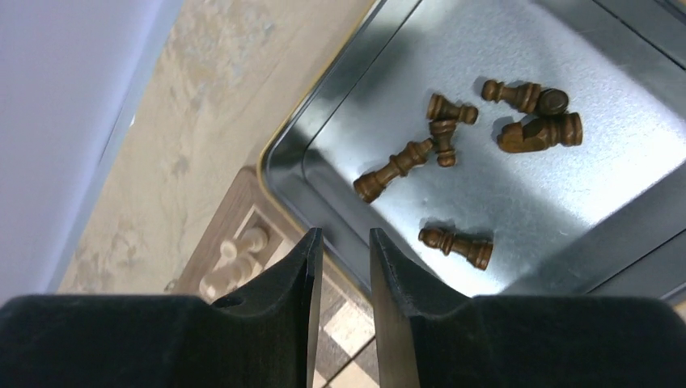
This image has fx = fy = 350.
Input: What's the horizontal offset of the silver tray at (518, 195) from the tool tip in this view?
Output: 9.7 centimeters to the right.
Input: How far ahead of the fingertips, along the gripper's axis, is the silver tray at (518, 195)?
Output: 4.4 centimeters.
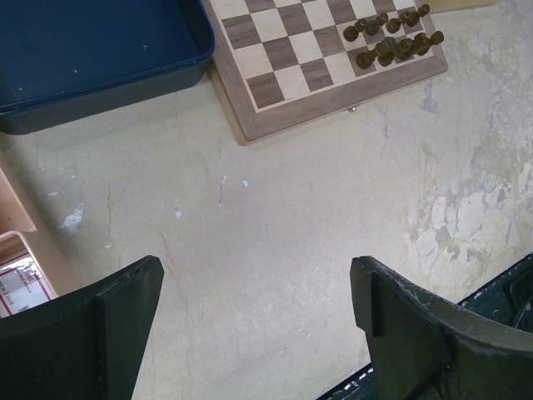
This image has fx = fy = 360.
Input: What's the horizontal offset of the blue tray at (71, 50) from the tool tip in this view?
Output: 17.0 centimeters to the left.
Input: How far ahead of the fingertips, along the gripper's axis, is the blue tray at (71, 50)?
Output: 21.9 centimeters.
